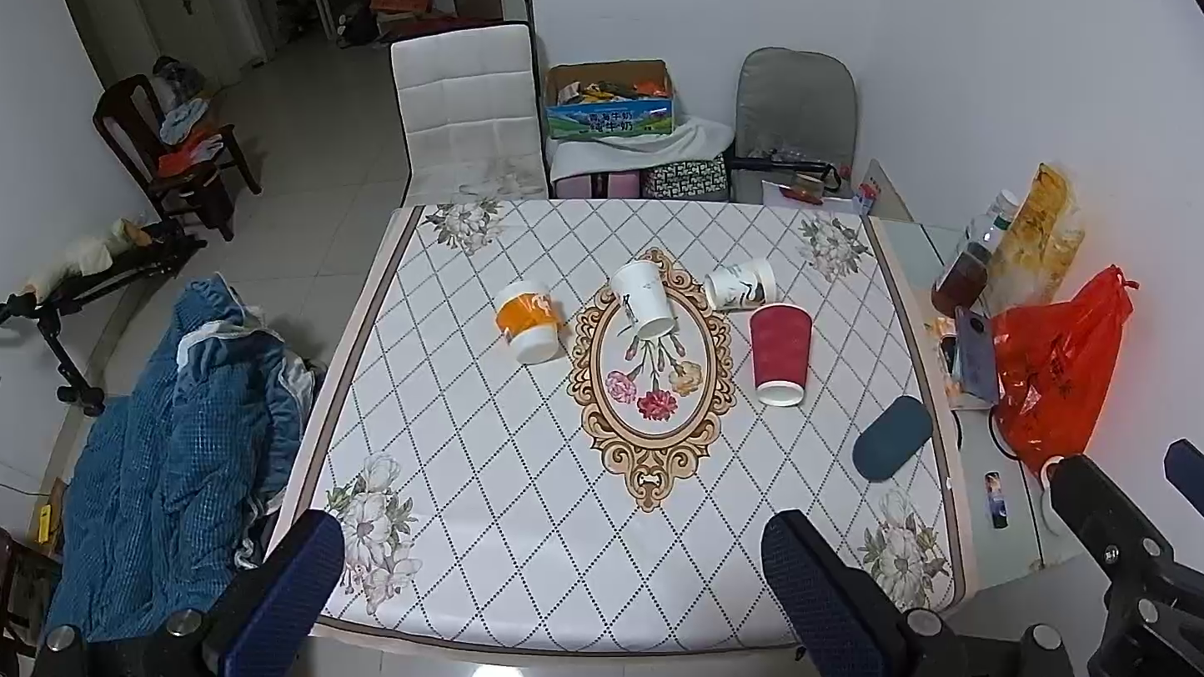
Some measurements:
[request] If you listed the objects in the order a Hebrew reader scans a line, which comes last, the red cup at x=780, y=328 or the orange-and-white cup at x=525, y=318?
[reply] the orange-and-white cup
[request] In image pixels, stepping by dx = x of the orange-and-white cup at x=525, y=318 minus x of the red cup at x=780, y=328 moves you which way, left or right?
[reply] left
